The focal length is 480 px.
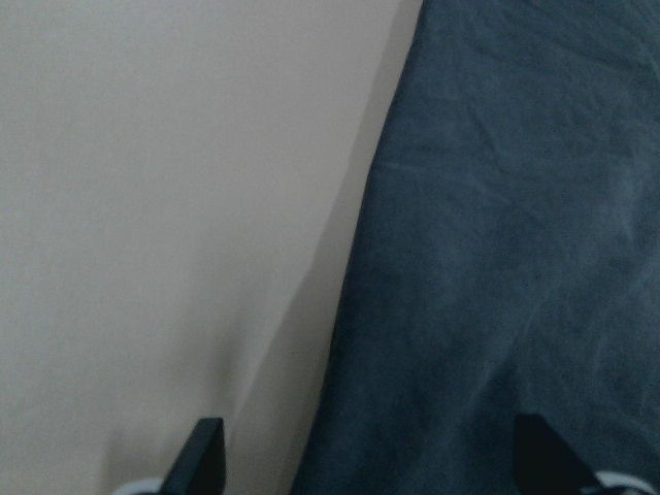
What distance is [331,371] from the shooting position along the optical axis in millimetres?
198

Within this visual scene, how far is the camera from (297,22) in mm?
218

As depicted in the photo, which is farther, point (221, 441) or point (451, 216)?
point (451, 216)

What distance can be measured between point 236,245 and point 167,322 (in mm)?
39

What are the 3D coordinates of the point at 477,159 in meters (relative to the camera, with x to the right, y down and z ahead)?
(0.075, -0.046, 0.243)

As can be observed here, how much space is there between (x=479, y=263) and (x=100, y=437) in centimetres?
17.4

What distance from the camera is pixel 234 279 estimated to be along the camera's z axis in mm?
187

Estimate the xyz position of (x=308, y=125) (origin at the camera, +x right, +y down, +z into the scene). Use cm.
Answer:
(-1.0, -5.5, 21.2)

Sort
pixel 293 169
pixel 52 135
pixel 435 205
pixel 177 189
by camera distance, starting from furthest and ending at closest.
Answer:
pixel 435 205 → pixel 293 169 → pixel 177 189 → pixel 52 135

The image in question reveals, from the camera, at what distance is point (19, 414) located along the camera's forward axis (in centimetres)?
15.0

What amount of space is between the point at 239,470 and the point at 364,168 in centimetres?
13.7

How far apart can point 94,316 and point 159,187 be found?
5.0 centimetres

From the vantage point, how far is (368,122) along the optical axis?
228mm

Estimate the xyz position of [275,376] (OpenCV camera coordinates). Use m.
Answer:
(-0.021, 0.050, 0.189)

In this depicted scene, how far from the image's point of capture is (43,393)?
0.154 m

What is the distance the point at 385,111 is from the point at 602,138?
0.145 meters

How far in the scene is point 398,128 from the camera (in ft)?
0.757

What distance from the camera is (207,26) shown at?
0.647ft

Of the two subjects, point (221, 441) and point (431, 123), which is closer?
point (221, 441)

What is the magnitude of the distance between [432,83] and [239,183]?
11.8cm

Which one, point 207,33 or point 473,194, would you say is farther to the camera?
point 473,194

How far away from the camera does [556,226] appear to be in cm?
25.4

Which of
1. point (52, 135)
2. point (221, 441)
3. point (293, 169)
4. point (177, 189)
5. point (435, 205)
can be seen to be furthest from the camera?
point (435, 205)
